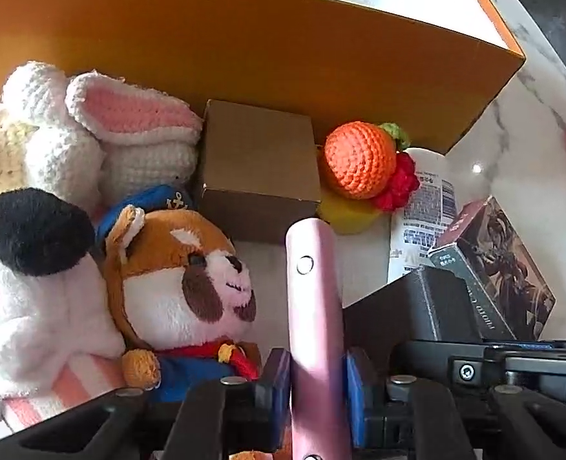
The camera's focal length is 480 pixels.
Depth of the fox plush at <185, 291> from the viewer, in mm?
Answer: Approximately 177 mm
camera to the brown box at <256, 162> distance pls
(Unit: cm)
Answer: Approximately 23.3 cm
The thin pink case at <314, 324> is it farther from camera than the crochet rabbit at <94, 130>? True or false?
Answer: False
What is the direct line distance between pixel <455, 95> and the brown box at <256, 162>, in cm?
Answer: Approximately 12.6 cm
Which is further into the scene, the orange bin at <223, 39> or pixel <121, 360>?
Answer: The orange bin at <223, 39>
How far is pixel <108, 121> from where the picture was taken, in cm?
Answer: Approximately 19.7 cm
